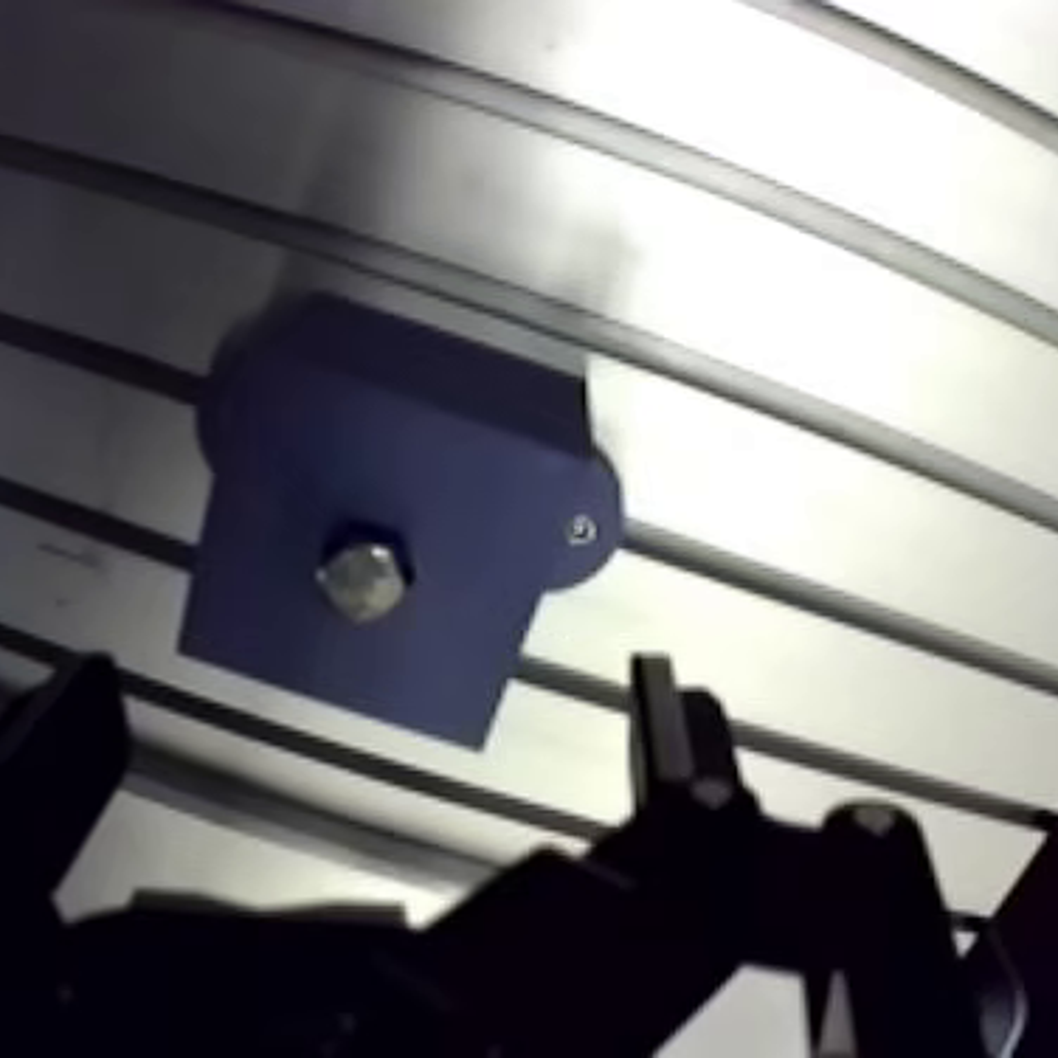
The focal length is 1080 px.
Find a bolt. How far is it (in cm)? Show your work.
Position in the image: (361, 575)
Endpoints: (327, 600), (400, 563)
Size in the image = sqrt((400 - 327)^2 + (600 - 563)^2) = 82 px
Real size ≈ 1.7 cm
Depth = focal length * real size / size in the image = 1080 * 1.7 / 82 = 22.4 cm
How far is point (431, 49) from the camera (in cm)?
24.6
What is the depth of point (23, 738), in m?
0.135
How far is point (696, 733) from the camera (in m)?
0.146
